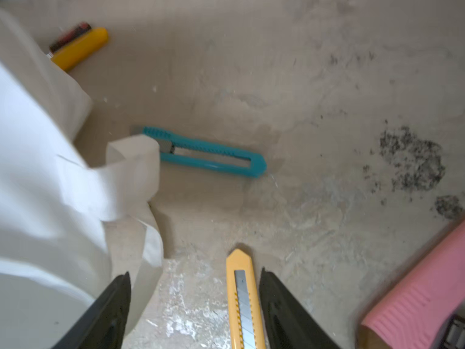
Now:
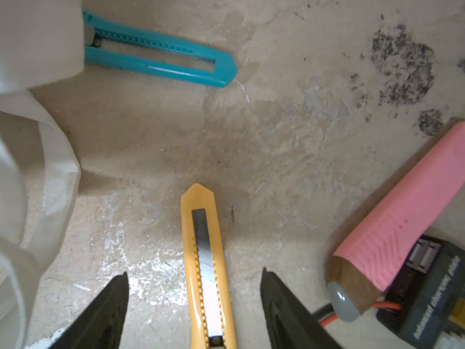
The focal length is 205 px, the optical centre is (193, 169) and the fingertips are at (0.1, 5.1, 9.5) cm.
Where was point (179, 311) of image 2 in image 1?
out of view
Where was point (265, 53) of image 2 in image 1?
[289, 151]
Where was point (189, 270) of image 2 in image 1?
[232, 320]
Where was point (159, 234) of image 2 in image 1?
[209, 286]
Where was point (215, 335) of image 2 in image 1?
out of view
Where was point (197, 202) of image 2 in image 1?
[238, 264]
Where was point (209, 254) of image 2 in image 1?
[248, 309]
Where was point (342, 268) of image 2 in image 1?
[368, 338]
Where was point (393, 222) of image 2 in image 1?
[416, 298]
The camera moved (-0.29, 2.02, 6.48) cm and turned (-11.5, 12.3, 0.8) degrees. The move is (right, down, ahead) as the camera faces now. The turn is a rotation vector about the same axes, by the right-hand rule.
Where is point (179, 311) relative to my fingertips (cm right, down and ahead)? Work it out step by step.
In image 1: out of view, so can't triangulate
Depth: about 15.2 cm
Right of the camera: about -1.1 cm
Down from the camera: about 9.8 cm
Offset = (right, down, depth) - fingertips = (-1.1, 9.8, 15.2) - (0.1, 5.1, 9.5) = (-1.2, 4.7, 5.7) cm
Is that point where the fingertips would close? no
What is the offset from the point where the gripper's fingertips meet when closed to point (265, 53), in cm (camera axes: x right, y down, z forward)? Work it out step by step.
In image 1: (289, 151)
Lens distortion: small, but non-square pixels can throw off triangulation
Depth: about 15.5 cm
Right of the camera: about 5.5 cm
Down from the camera: about -8.2 cm
Offset = (right, down, depth) - fingertips = (5.5, -8.2, 15.5) - (0.1, 5.1, 9.5) = (5.4, -13.3, 6.0) cm
Is that point where the fingertips would close? no
